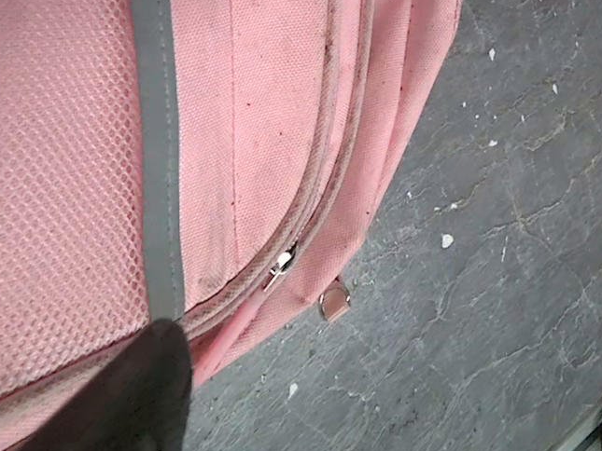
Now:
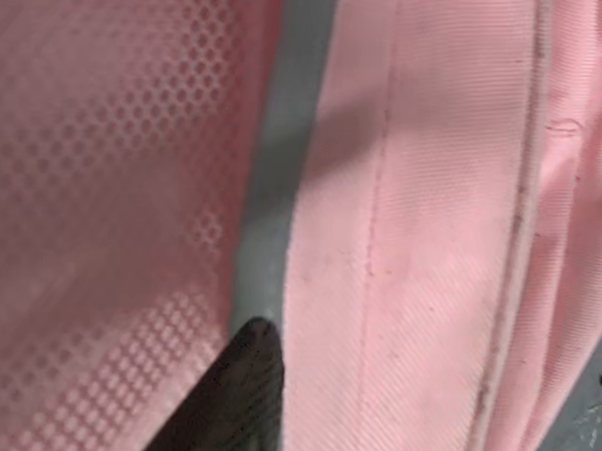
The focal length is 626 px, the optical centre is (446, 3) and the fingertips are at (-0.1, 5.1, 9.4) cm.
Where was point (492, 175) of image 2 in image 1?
out of view
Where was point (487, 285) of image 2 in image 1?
out of view
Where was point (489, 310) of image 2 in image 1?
out of view
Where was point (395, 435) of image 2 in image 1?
[264, 69]
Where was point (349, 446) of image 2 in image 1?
[225, 57]
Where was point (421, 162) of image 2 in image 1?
out of view
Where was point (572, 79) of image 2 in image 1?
out of view
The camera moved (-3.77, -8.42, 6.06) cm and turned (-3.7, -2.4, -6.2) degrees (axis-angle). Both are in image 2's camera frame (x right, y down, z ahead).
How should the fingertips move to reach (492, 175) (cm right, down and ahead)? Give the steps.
Same point in image 1: out of view, so can't triangulate
Estimated depth ≈ 12.3 cm
Right of the camera ≈ 0.9 cm
Down from the camera ≈ 3.2 cm
From the fingertips = (right, down, depth) − fingertips = (0.9, 3.2, 12.3) − (-0.1, 5.1, 9.4) = (1.0, -1.9, 2.9) cm
Between the fingers? no
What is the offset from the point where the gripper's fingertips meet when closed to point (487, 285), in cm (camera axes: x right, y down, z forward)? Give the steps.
Same point in image 1: out of view, so can't triangulate
Estimated depth ≈ 12.9 cm
Right of the camera ≈ 0.9 cm
Down from the camera ≈ 5.4 cm
From the fingertips = (right, down, depth) − fingertips = (0.9, 5.4, 12.9) − (-0.1, 5.1, 9.4) = (1.0, 0.3, 3.5) cm
Between the fingers? no
